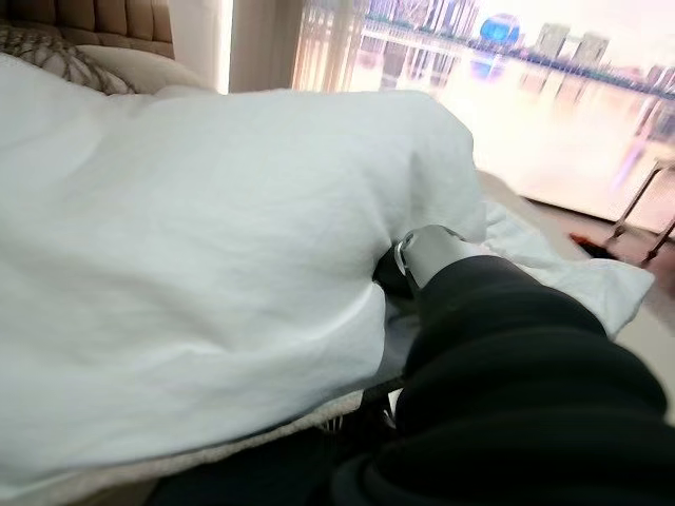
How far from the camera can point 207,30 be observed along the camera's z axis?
233.8cm

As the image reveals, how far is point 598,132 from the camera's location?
274.9 centimetres

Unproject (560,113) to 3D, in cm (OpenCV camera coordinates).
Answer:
(191.2, -116.7, 273.1)

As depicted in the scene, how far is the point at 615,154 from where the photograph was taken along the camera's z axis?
9.208ft

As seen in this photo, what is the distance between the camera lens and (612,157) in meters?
2.827

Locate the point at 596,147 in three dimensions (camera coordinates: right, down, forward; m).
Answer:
(2.270, -0.912, 2.805)

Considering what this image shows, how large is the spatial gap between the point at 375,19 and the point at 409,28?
11.04 inches

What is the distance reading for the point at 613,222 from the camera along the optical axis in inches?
120.69

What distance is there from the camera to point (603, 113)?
2.678 metres

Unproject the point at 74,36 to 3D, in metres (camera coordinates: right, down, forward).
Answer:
(-1.046, -0.896, 1.355)

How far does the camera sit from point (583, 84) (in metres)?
2.612

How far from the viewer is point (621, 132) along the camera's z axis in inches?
107.00

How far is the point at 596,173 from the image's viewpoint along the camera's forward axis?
291.0 centimetres

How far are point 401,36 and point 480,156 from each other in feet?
4.025
